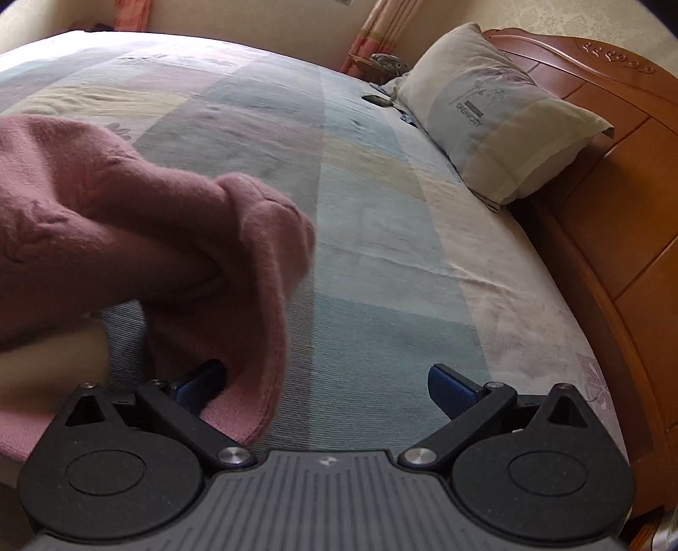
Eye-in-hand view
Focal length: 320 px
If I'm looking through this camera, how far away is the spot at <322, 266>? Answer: 0.270 m.
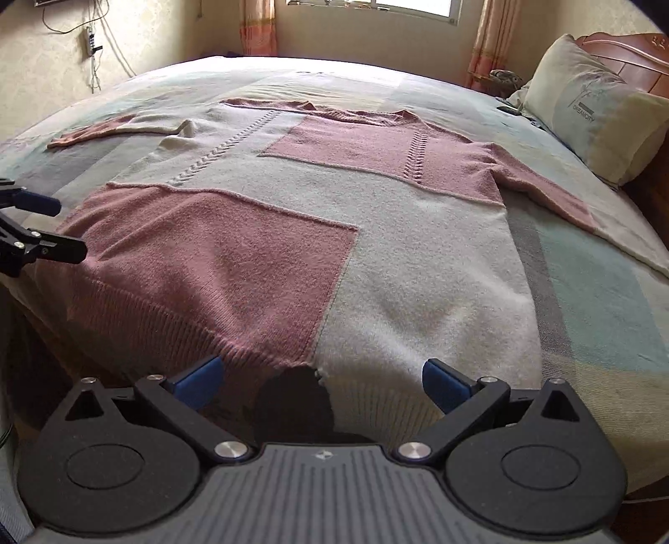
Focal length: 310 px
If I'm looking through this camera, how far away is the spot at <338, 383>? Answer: 0.161 m.
